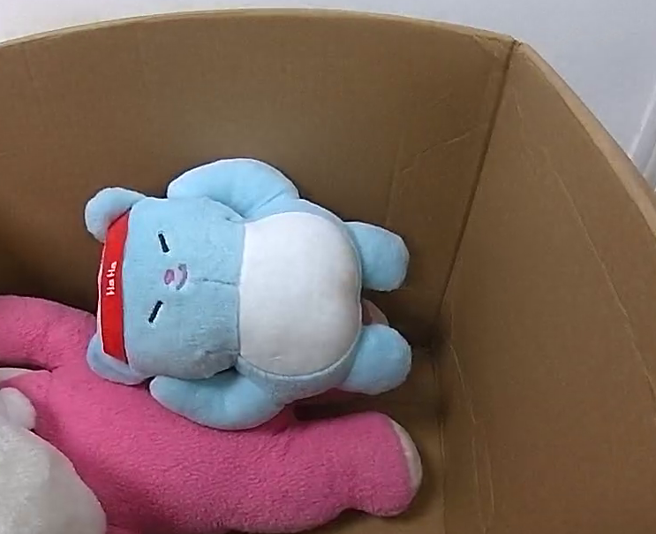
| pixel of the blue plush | (249, 308) |
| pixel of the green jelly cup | not in view |
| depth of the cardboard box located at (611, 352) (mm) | 200 |
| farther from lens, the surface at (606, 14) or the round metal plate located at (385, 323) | not in this picture |
